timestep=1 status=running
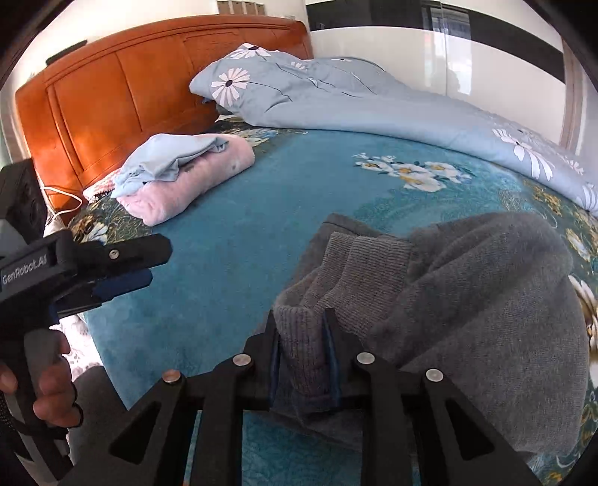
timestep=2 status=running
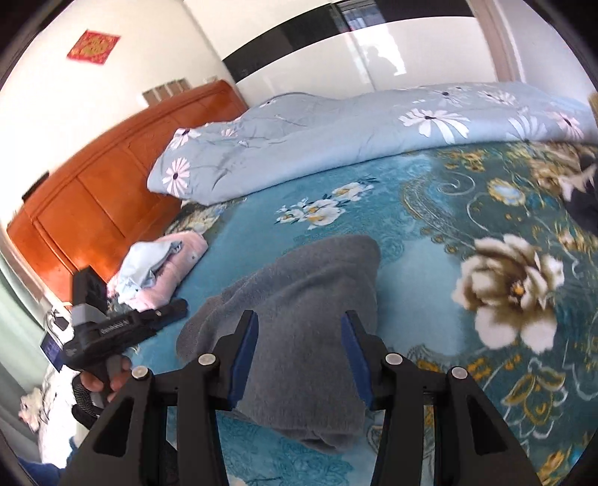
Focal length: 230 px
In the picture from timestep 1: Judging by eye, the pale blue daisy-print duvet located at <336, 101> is 61 cm from the camera.
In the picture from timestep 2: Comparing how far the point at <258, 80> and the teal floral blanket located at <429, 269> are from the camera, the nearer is the teal floral blanket located at <429, 269>.
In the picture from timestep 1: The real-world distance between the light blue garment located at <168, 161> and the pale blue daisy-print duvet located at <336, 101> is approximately 58 cm.
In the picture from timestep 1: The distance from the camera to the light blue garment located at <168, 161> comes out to 28 cm.
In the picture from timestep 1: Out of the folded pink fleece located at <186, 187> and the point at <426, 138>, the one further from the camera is the point at <426, 138>.
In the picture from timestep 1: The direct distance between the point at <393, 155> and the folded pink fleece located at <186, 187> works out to 40 cm.
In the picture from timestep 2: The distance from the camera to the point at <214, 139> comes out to 88 cm.
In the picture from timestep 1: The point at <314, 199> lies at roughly 32 cm from the camera.
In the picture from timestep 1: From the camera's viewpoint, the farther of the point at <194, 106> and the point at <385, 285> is the point at <194, 106>.
